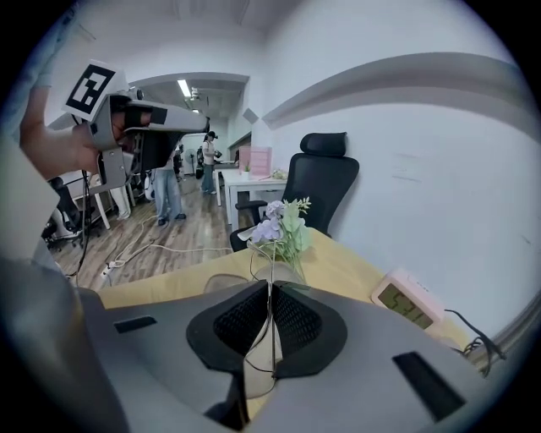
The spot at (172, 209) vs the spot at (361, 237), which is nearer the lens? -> The spot at (361, 237) is closer to the camera.
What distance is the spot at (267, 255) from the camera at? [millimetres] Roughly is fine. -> Somewhere near 268 mm.
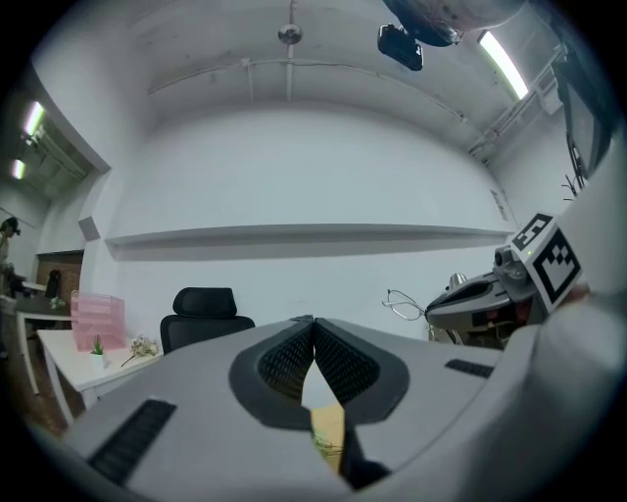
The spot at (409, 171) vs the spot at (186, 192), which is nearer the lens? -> The spot at (186, 192) is closer to the camera.
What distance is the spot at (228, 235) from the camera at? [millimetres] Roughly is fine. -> Somewhere near 829 mm.
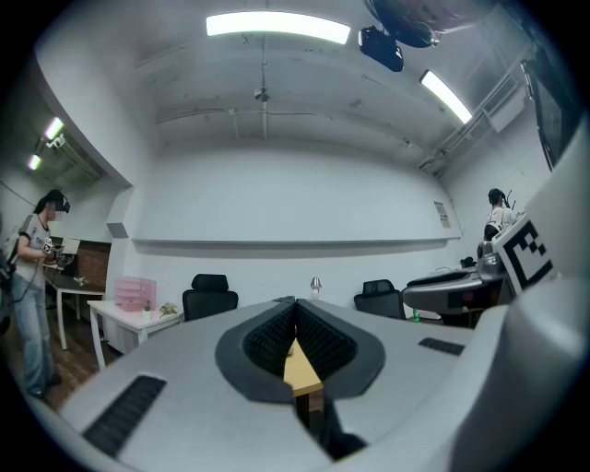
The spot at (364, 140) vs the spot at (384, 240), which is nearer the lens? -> The spot at (384, 240) is closer to the camera.
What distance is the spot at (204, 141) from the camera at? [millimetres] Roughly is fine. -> Somewhere near 1606 mm.
